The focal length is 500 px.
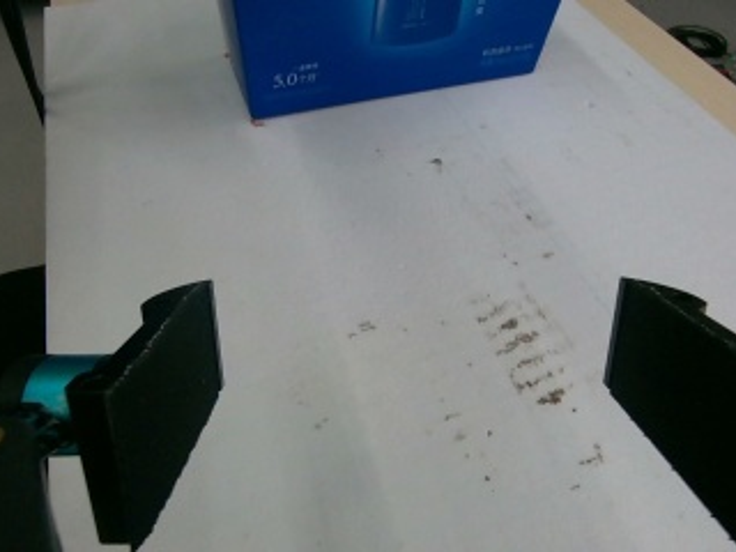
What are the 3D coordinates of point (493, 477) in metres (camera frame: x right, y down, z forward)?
(0.058, 0.094, 0.234)

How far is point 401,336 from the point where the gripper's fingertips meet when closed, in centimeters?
16.4

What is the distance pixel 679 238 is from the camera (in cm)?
32.9

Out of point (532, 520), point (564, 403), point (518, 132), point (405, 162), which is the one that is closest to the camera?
point (532, 520)

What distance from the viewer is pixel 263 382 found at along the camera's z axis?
253mm

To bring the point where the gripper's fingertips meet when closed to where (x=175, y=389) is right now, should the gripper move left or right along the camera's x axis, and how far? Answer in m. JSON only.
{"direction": "left", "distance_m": 0.039}

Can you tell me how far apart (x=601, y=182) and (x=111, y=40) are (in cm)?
41.7

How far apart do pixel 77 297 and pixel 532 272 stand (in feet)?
0.86

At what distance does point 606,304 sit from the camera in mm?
294

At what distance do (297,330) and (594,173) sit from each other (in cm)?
24.3

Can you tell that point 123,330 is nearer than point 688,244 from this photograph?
Yes

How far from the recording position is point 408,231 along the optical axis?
0.32 meters

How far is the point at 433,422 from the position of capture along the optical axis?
247 mm

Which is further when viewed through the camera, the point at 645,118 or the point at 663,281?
the point at 645,118

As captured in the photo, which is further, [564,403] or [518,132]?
[518,132]

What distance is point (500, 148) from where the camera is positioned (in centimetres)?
37.0

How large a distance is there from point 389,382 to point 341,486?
2.21 inches

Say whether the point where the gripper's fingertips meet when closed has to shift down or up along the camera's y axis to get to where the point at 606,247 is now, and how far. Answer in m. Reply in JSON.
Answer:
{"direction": "up", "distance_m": 0.025}

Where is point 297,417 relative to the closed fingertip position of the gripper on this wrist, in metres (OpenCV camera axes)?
(-0.041, 0.063, 0.132)

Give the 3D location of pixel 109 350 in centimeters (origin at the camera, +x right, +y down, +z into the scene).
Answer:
(-13.5, 3.9, 25.8)

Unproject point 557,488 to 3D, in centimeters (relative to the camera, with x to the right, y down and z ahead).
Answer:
(8.8, 9.9, 23.3)

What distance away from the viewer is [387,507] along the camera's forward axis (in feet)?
0.73

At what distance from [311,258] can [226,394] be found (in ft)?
0.31

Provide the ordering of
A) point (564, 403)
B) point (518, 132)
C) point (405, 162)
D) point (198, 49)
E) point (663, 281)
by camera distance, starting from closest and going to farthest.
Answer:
point (564, 403), point (663, 281), point (405, 162), point (518, 132), point (198, 49)

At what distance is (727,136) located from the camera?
39.7cm

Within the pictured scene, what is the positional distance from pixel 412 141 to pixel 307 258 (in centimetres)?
13.2

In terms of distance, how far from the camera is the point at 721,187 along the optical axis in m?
0.36
